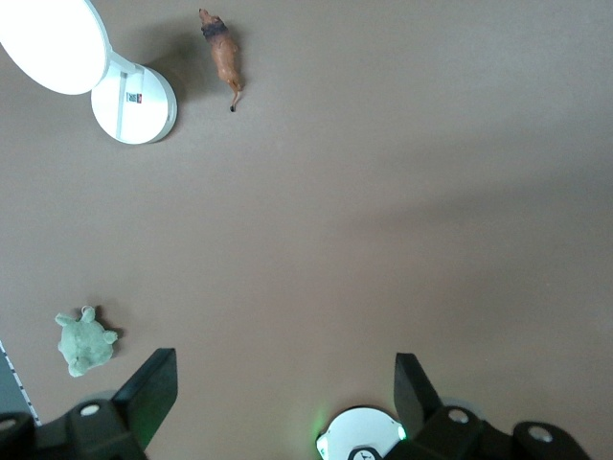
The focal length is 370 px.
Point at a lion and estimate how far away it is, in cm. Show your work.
Pixel: (221, 53)
Edge pixels: (214, 61), (238, 52)
Span in pixels = √((238 − 214)² + (61 − 52)²) = 26 px
Actual span ≈ 3.8 cm
Depth = focal length × actual span / span in pixels = 370 × 3.8 / 26 = 54.1 cm
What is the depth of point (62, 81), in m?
0.398
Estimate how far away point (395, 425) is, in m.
0.717
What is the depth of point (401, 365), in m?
0.142
